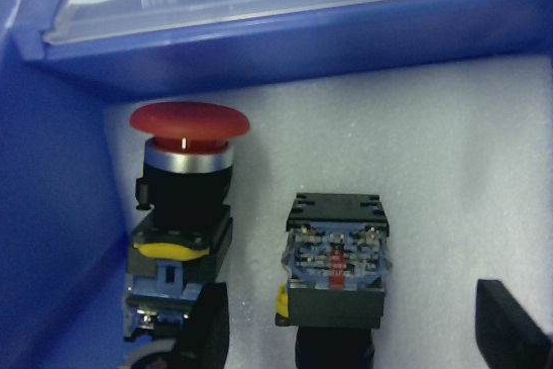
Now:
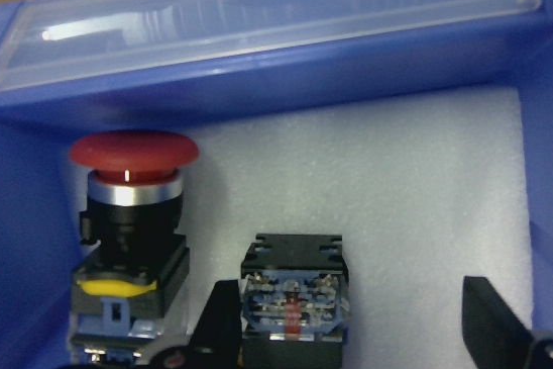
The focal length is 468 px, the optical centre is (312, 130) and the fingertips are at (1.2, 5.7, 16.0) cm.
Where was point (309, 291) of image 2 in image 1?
[354, 243]
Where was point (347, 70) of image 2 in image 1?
[395, 31]
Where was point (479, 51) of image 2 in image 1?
[522, 15]
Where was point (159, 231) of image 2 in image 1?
[211, 198]
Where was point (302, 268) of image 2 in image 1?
[348, 220]
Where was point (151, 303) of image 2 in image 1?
[203, 268]
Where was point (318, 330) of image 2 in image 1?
[361, 280]
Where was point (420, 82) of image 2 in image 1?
[458, 47]
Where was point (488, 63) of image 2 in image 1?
[526, 30]
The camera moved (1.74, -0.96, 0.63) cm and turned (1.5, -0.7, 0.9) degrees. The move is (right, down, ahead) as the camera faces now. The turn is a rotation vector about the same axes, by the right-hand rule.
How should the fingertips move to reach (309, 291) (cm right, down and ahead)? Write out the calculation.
In image 1: (354, 243)
Lens distortion: small
Without the rotation = (354, 243) rotated by (-1.5, 0.7, -0.9) degrees = (362, 255)
Disparity in x = 362 - 309 = 53 px
Pixels from centre = 362 - 312 = 50 px
Depth = (focal length * move right - pixels from centre * move ahead) / disparity = (468 * 1.74 - 50 * 0.63) / 53 = (814.32 - 31.5) / 53 = 782.82 / 53 = 14.8 cm
Right of the camera = (x - centre x) * depth / focal length = (309 - 312) * 14.8 / 468 = -0.1 cm
Down from the camera = (y - centre y) * depth / focal length = (291 - 130) * 14.8 / 468 = 5.1 cm
Offset = (right, down, depth) - fingertips = (-0.1, 5.1, 14.8) - (1.2, 5.7, 16.0) = (-1.3, -0.6, -1.2) cm
Would the fingertips close on that exact spot? yes
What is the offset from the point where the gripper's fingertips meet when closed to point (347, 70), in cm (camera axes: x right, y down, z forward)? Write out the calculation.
In image 1: (395, 31)
Lens distortion: small
Without the rotation = (395, 31) rotated by (-1.5, 0.7, -0.9) degrees = (399, 42)
Disparity in x = 399 - 347 = 52 px
Pixels from centre = 399 - 312 = 87 px
Depth = (focal length * move right - pixels from centre * move ahead) / disparity = (468 * 1.74 - 87 * 0.63) / 52 = (814.32 - 54.81) / 52 = 759.51 / 52 = 14.6 cm
Right of the camera = (x - centre x) * depth / focal length = (347 - 312) * 14.6 / 468 = 1.1 cm
Down from the camera = (y - centre y) * depth / focal length = (70 - 130) * 14.6 / 468 = -1.9 cm
Offset = (right, down, depth) - fingertips = (1.1, -1.9, 14.6) - (1.2, 5.7, 16.0) = (-0.1, -7.6, -1.4) cm
Would the fingertips close on that exact spot? no
